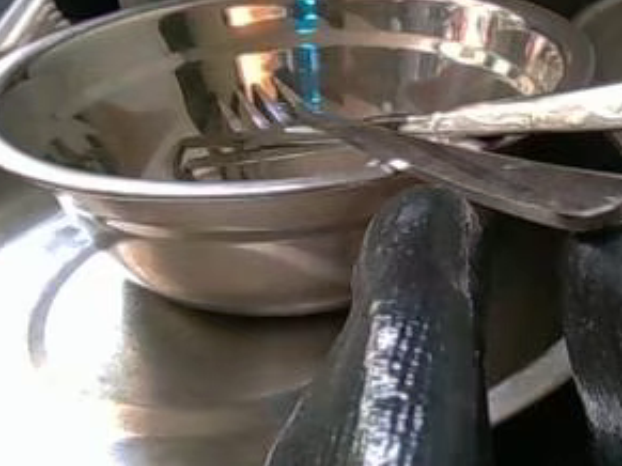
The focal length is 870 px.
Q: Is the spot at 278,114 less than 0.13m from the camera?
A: nope
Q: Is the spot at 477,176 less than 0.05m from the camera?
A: nope
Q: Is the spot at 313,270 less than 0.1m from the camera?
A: nope
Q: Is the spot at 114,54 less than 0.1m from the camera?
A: nope
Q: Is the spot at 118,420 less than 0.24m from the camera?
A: yep
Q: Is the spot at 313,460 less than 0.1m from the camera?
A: yep
